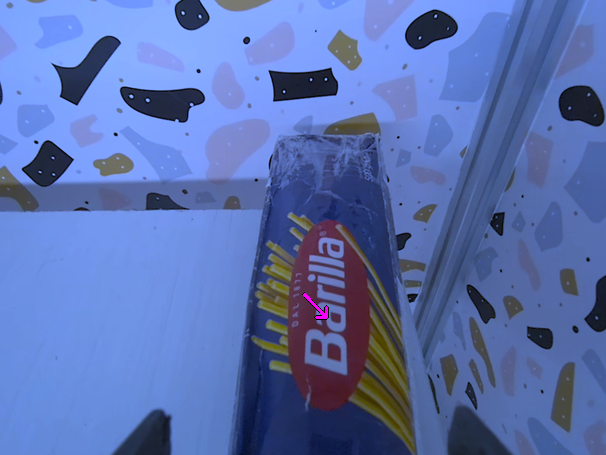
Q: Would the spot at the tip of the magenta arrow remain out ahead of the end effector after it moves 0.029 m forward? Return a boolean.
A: True
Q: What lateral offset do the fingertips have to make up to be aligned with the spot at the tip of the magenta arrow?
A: I'd say 0.007 m to the right.
